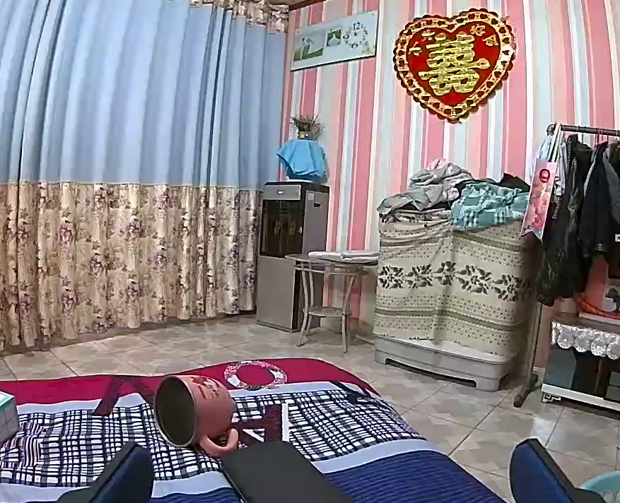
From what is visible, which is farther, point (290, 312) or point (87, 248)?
point (290, 312)

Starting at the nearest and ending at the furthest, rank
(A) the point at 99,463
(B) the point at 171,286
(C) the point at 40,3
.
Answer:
1. (A) the point at 99,463
2. (C) the point at 40,3
3. (B) the point at 171,286

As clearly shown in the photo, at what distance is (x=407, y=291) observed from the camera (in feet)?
7.254

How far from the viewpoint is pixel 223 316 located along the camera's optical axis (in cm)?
312.5

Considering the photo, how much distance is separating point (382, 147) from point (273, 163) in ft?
2.971

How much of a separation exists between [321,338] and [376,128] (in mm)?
1465

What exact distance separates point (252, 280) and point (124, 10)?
215.6 centimetres

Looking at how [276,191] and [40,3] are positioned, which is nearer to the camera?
[40,3]

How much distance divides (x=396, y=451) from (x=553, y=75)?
2.497m

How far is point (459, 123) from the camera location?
2.513 meters

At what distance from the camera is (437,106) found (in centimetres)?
260.9

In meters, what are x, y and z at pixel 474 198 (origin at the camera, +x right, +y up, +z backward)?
(0.790, 0.279, -2.023)

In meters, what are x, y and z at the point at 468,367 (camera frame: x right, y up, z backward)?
(0.784, -0.558, -2.005)

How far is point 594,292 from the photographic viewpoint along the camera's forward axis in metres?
1.968

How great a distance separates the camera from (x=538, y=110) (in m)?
2.199

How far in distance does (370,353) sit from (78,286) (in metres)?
1.786

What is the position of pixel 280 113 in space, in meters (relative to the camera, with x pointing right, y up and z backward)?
(-0.241, 1.116, -3.392)

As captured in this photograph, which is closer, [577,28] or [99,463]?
[99,463]

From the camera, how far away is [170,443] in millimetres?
424

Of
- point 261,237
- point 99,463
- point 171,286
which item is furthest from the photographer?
point 261,237

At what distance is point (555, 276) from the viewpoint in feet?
5.477

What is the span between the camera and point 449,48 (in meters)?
2.530

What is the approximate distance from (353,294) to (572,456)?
1.784 metres
